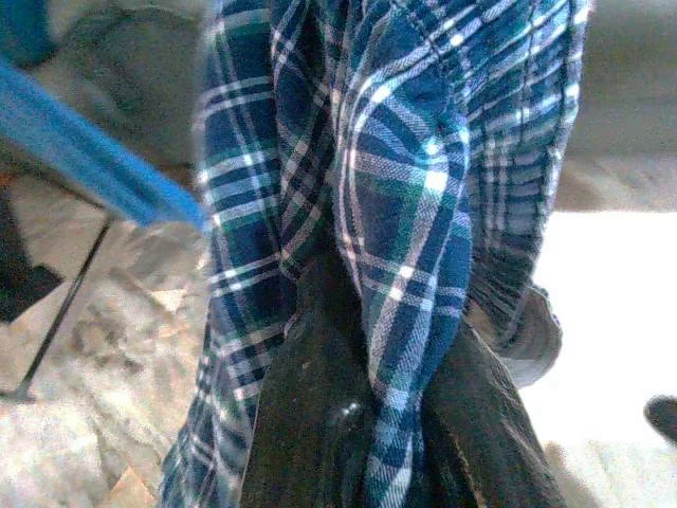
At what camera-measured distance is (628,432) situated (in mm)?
664

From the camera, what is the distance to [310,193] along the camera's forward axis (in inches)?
3.73

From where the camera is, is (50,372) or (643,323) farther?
(50,372)

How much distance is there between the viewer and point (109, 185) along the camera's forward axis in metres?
0.82

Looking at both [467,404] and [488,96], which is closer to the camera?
[467,404]

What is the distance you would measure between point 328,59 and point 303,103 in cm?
1.2

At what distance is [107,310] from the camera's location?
43.83 inches

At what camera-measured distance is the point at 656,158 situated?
83.6 cm

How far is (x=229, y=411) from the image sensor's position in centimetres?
9.6

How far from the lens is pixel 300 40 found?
8.9cm

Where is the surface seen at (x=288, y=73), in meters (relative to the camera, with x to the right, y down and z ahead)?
(-0.011, -0.038, 0.091)

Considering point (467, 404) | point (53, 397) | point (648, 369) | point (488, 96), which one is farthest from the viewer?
point (53, 397)

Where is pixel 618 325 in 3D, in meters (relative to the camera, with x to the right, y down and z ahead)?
(0.486, 0.128, 0.743)

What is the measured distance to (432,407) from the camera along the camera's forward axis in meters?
0.06

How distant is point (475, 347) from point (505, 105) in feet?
0.17

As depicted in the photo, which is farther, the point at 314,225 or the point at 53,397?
the point at 53,397

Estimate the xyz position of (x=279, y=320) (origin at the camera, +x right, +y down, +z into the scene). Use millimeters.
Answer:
(-14, 15, 96)

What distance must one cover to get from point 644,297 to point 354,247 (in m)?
0.88

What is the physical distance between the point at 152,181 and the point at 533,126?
82.3 cm

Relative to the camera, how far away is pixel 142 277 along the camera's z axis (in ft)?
3.69

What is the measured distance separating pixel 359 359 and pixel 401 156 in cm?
3.0

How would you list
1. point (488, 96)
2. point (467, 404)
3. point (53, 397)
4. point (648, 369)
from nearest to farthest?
point (467, 404) < point (488, 96) < point (648, 369) < point (53, 397)

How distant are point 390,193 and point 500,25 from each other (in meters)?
0.04
